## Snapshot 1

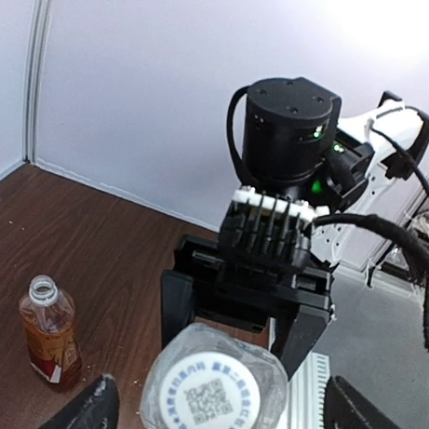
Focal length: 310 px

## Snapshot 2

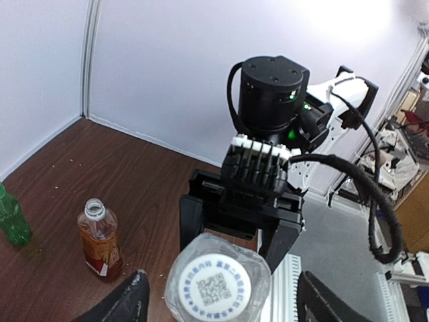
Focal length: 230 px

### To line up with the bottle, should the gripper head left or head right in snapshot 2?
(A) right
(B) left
B

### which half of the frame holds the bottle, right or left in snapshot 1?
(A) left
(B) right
A

